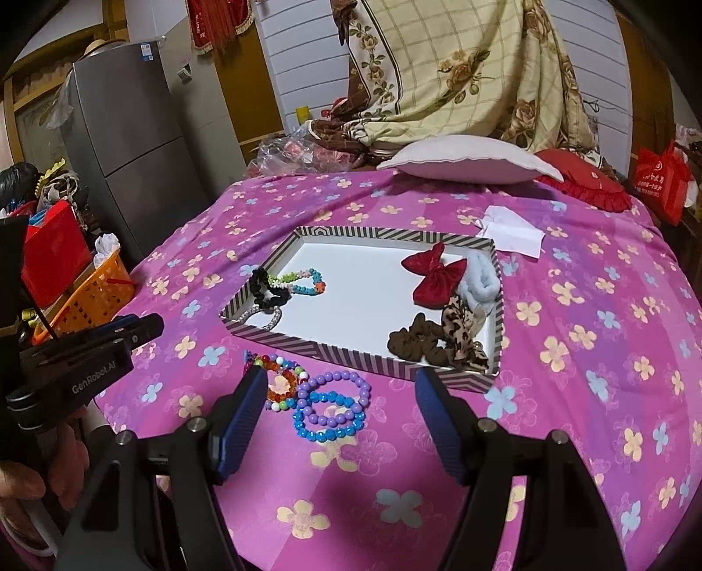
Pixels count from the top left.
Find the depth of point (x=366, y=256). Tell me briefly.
Looks like 16.5 inches.
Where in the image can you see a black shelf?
The camera can't see the black shelf from here.
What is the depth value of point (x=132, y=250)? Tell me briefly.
About 41.9 inches.
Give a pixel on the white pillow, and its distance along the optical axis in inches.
(x=470, y=160), 18.2 inches
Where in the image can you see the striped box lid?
(x=351, y=352)
